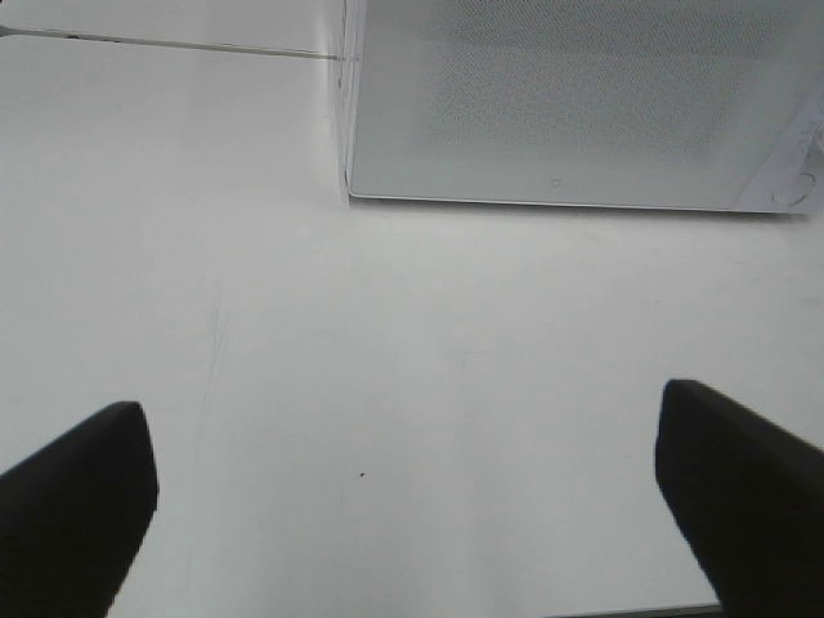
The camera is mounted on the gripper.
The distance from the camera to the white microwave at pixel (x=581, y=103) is forty-two centimetres.
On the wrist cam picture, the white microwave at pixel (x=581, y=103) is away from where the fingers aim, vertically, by three centimetres up.
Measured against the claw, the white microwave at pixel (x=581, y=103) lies right.
